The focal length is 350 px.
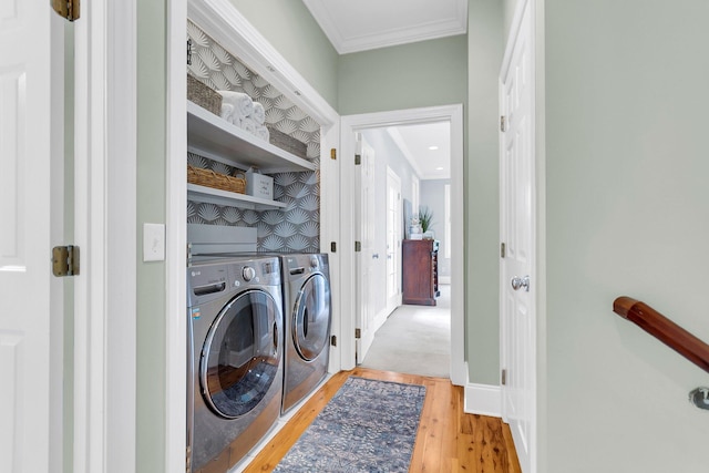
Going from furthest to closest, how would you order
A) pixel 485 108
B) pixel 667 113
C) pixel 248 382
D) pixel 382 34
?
pixel 382 34 > pixel 485 108 > pixel 248 382 > pixel 667 113

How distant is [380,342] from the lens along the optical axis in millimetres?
3699

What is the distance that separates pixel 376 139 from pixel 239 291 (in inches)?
119

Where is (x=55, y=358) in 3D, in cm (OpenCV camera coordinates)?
(-82, 34, 96)

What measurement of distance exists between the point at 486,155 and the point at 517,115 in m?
0.65

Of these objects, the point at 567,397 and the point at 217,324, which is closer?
the point at 567,397

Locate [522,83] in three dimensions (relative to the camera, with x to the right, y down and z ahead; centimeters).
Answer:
(73, -66, 151)

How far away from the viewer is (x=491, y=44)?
2.19 m

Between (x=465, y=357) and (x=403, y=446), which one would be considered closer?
(x=403, y=446)

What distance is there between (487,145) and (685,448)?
5.67 feet

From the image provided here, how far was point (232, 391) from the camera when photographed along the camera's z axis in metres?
1.56

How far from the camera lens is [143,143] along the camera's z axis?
3.53ft

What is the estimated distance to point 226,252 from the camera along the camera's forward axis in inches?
96.4

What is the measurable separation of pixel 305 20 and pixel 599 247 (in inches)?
89.2

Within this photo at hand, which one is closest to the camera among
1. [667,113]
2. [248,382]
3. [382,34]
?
[667,113]

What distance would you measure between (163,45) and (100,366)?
3.30 ft

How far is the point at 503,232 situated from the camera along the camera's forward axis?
81.9 inches

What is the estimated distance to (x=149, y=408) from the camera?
1.10 m

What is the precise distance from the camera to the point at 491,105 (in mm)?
2211

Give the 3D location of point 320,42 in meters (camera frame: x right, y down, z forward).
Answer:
(-0.25, -1.44, 2.59)

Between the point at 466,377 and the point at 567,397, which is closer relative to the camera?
the point at 567,397

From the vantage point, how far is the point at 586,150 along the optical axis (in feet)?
3.34

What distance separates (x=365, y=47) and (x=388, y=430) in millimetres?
2784
